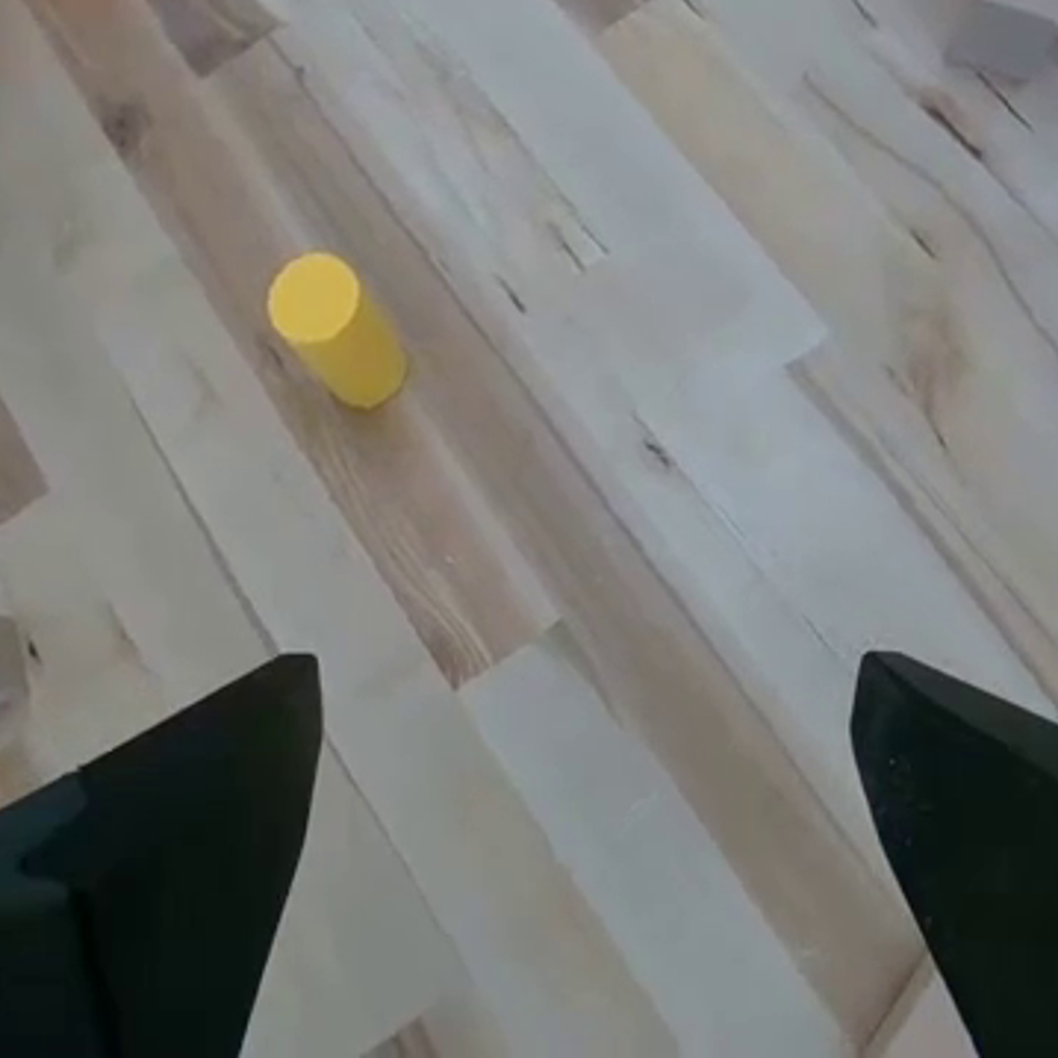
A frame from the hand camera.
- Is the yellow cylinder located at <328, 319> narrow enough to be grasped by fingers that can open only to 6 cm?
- yes
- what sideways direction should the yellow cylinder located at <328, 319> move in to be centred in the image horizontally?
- right
